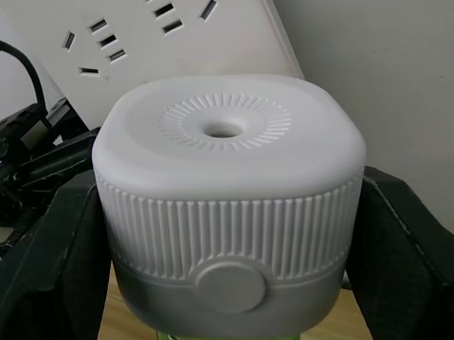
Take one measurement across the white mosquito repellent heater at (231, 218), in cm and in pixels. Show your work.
Real span ≈ 4.9 cm
Endpoints: (105, 218), (354, 218)
Apparent span = 354 - 105 = 249 px
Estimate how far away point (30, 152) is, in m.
0.18
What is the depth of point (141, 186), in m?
0.07
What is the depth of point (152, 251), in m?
0.07
